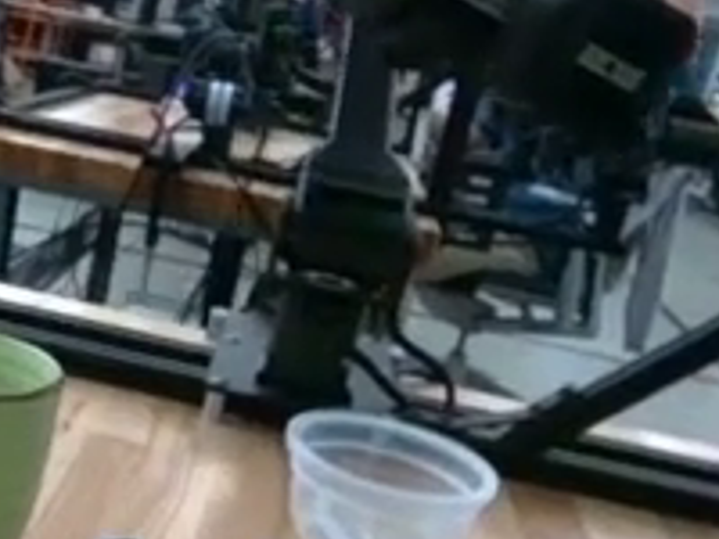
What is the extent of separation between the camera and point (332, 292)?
76.2 cm

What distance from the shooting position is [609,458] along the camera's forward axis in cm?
84.7

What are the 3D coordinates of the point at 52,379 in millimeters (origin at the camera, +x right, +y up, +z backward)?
(-128, -45, -474)

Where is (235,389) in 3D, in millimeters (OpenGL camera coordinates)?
(-83, -80, -777)

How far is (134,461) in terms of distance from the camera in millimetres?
675

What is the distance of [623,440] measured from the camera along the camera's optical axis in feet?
2.863

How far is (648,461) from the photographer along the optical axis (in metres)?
0.851

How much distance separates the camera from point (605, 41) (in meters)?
0.512

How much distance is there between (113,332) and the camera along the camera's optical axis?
2.808 ft

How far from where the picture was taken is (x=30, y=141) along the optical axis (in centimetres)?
159.2

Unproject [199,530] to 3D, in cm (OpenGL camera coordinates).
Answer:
(-8.4, -13.8, -60.9)

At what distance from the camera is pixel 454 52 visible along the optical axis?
51.1 centimetres
